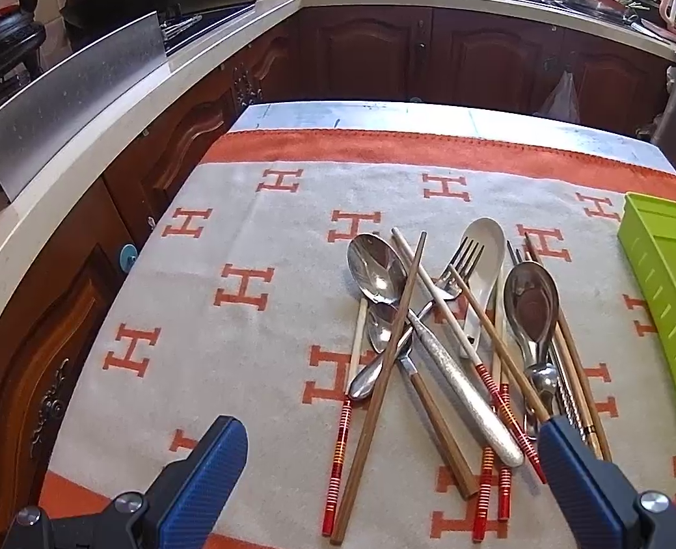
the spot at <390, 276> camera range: 12 inches
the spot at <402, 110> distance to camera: 21 inches
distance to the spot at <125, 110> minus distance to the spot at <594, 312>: 5 inches
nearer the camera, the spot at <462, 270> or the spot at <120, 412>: the spot at <120, 412>
